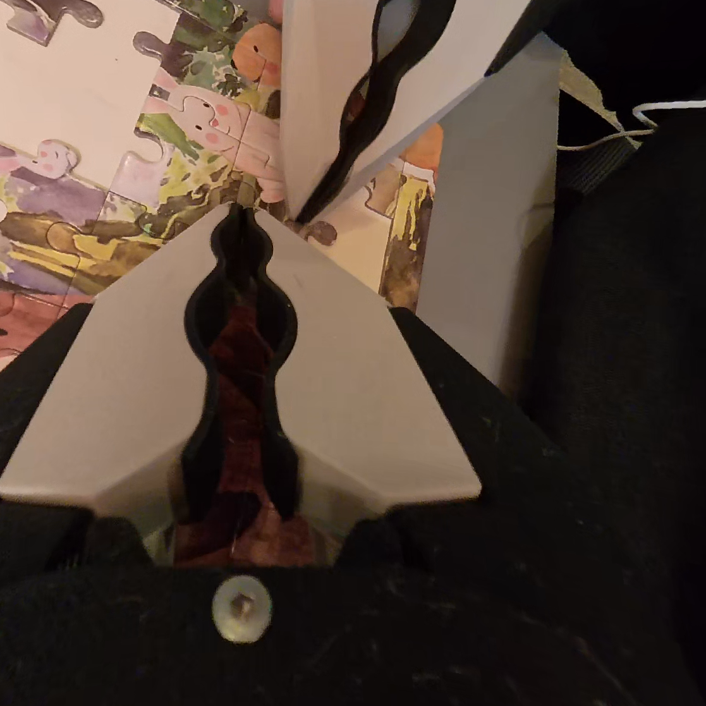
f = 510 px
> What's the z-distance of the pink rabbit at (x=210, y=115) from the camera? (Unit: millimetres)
Close to 145 mm.
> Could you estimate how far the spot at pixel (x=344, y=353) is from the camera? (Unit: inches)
Roughly 3.5 in.
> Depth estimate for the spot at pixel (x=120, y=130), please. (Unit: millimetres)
I'd estimate 129 mm.
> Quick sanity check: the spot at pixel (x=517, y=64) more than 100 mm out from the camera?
yep
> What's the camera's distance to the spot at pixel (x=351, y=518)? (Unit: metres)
Close to 0.075 m.
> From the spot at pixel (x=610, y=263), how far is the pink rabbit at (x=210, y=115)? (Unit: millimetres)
Just about 153 mm.
